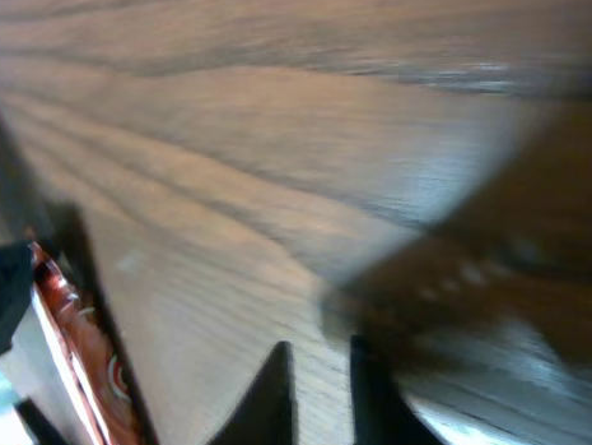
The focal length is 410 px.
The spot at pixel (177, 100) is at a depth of 4.2in.
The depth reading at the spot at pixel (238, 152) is 3.9in.
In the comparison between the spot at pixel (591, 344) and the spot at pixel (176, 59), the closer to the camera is the spot at pixel (591, 344).
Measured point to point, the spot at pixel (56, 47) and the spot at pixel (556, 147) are 6.0in apart.
